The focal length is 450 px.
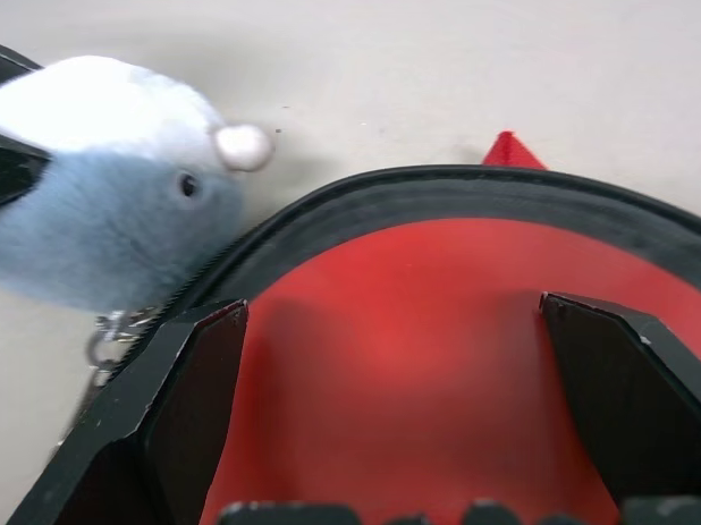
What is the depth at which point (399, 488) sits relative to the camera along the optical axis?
3.41 inches

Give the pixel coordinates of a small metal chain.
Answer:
(104, 333)

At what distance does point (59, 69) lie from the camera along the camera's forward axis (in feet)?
0.36

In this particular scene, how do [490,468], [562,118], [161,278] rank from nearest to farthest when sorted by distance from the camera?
[490,468]
[161,278]
[562,118]

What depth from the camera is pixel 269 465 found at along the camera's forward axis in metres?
0.09

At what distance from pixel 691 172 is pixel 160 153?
0.16m

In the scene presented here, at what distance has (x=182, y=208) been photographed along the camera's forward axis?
11.8 centimetres

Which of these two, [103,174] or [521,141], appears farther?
[521,141]

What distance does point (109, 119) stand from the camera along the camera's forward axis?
0.10 m

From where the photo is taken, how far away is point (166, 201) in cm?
11.4

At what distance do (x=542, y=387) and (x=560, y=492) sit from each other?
2.1cm

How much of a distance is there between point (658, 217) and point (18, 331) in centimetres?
19.0

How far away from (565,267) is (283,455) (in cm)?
8.1

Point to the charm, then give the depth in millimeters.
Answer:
[100, 220], 103 millimeters

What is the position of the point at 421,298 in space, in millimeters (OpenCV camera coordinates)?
(18, 9, 111)

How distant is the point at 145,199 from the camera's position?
0.361 feet

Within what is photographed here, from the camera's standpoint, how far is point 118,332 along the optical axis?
0.410 ft

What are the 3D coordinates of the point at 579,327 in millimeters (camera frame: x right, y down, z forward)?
(46, 13, 90)
